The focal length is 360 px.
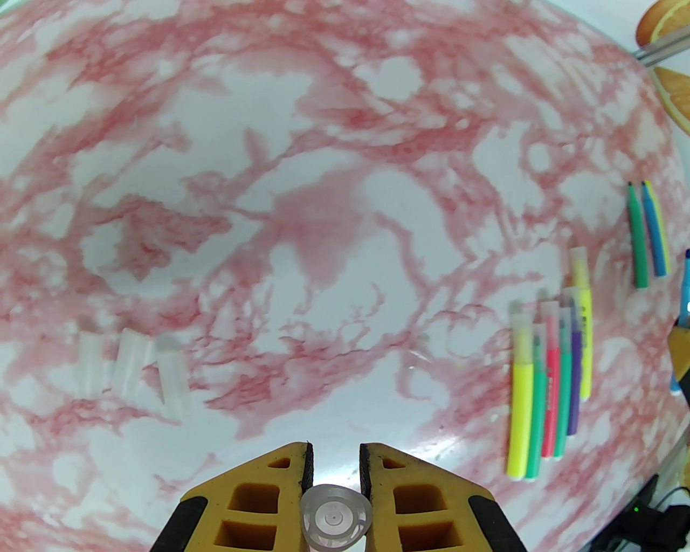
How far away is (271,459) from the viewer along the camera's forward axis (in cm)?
7.9

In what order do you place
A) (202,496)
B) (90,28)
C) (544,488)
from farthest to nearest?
(544,488) → (90,28) → (202,496)

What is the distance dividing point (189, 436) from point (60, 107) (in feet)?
0.736

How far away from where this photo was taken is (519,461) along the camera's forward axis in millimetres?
220

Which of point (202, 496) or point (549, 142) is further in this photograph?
point (549, 142)

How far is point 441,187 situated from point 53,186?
24.6 cm

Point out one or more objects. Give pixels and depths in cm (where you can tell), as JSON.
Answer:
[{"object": "clear cap", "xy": [334, 518]}, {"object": "capped pens", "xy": [550, 399], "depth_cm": 22.8}]

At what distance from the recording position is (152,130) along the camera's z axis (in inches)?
7.07

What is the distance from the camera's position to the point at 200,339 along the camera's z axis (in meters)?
0.183

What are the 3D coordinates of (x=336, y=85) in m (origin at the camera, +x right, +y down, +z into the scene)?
(0.001, -0.122, 0.209)

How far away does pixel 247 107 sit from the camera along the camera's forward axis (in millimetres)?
194

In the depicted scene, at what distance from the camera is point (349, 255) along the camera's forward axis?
0.206 meters

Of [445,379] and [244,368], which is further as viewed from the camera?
[445,379]

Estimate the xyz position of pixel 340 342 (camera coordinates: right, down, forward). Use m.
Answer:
(0.003, 0.036, 0.203)

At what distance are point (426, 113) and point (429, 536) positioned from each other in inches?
9.34

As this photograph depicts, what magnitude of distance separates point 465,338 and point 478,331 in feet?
0.037

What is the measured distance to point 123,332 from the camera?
0.172 m

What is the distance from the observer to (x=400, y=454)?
80 mm
